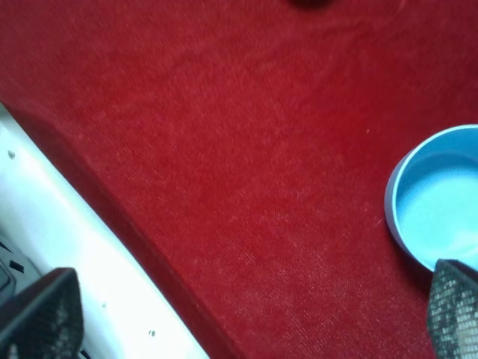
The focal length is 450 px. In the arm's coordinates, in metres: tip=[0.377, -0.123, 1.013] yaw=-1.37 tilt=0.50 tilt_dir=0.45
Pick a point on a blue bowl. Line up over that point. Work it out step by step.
Blue bowl: pixel (432, 187)
Spot straight below the gripper: (275, 242)
Error right in the image ≈ 0.131 m
Error up in the image ≈ 0.047 m
Image right, in the arm's axes = (cos(yaw), sin(yaw)) = (cos(-1.37), sin(-1.37)) = (0.199, -0.980)
Image up, in the arm's axes = (-sin(yaw), cos(yaw)) = (0.980, 0.199)
Move = error right * image right + error up * image up = 0.131 * (0.199, -0.980) + 0.047 * (0.980, 0.199) = (0.072, -0.119) m
New position = tip + move = (0.377, -0.123) + (0.072, -0.119) = (0.449, -0.242) m
Distance to move = sqrt(0.072^2 + (-0.119)^2) = 0.139 m
Lined up before the move (within 0.02 m)? 0.139 >= 0.02, so no
